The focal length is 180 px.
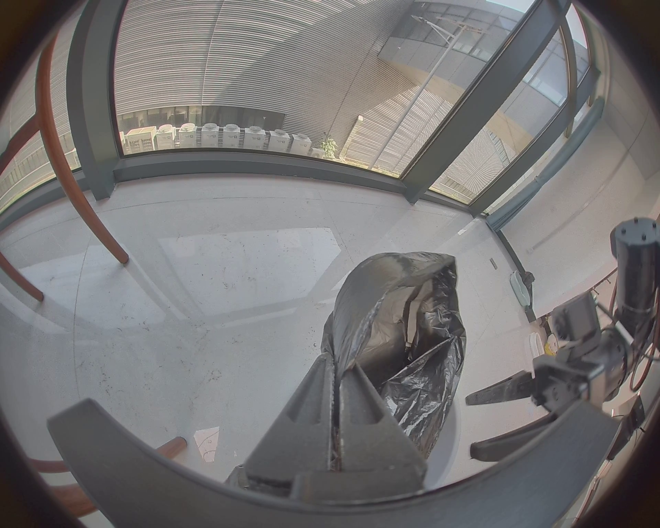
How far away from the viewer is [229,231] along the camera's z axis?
1.469 feet

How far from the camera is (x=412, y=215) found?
95.4cm

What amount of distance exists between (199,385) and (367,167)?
1.086 m

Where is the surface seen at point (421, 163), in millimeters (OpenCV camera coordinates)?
(541, -602, 915)

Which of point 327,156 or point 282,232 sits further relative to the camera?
point 327,156

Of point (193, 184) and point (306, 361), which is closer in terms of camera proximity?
point (306, 361)

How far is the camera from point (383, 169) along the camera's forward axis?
3.078 feet

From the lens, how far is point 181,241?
0.375 metres

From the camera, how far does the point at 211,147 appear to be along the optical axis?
1.647ft

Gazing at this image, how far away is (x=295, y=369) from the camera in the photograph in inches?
13.78

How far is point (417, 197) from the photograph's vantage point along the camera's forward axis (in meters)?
1.021

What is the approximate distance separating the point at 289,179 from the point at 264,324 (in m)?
0.554

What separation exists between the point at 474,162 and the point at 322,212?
1.467 metres

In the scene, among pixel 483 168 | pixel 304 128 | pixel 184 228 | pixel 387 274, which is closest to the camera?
pixel 387 274

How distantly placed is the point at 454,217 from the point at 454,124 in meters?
0.876

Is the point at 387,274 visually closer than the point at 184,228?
Yes

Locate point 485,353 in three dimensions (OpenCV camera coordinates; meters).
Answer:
(0.756, 0.436, 0.646)

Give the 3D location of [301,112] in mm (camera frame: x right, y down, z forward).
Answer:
(-109, -562, 533)

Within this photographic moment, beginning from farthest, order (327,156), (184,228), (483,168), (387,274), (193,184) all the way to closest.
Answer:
(483,168), (327,156), (193,184), (184,228), (387,274)

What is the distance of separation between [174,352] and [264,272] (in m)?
0.274

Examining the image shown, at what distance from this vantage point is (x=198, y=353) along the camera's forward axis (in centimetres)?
28.4

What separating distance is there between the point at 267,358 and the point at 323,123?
811mm

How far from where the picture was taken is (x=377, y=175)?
0.917m
